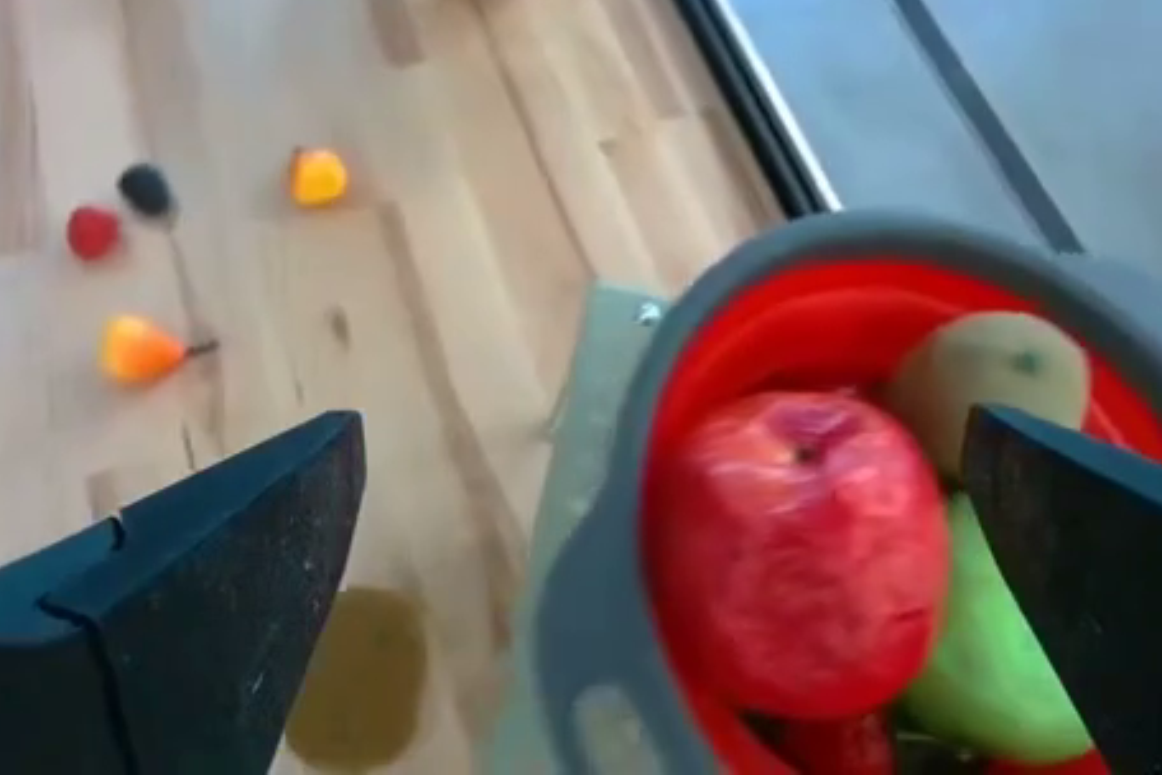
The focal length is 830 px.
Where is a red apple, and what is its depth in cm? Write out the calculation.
Pixel: (796, 523)
Edge pixels: (796, 393), (796, 717)
Size in the image = 717 - 393 = 324 px
True size ~ 7.9 cm
Depth = focal length * true size / size in the image = 830 * 7.9 / 324 = 20.2 cm
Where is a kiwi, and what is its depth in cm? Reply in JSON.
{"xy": [1000, 358], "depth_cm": 23.3}
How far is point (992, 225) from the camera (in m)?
1.662
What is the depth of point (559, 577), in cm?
19.7
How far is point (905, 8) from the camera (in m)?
1.898
